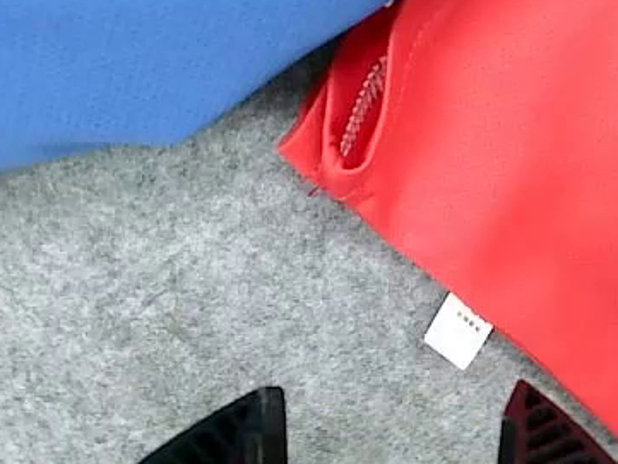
Which is the more distant of the small white tag at [457, 331] and the blue shirt at [43, 19]? the small white tag
How far is the blue shirt at [43, 19] located from the small white tag at [457, 331], in centimeters? 13.8 centimeters
The point at [355, 391] is how far from the point at [122, 153], in centimeters? 9.6 centimeters
Find the distance between the point at [57, 435] and the camera. Give it in centimeters. 23.5 centimeters
Which one is more in the foreground, the point at [355, 391] or the point at [500, 108]? the point at [500, 108]
I'm wondering how far the point at [57, 435] is from the point at [24, 387]. Give it in centimeters. 1.8 centimeters
Roughly how far is the point at [500, 108] from the point at [363, 77] in the actual scene, in centimeters? 3.3 centimeters
Which is at less depth: the point at [363, 77] or the point at [24, 387]? the point at [363, 77]
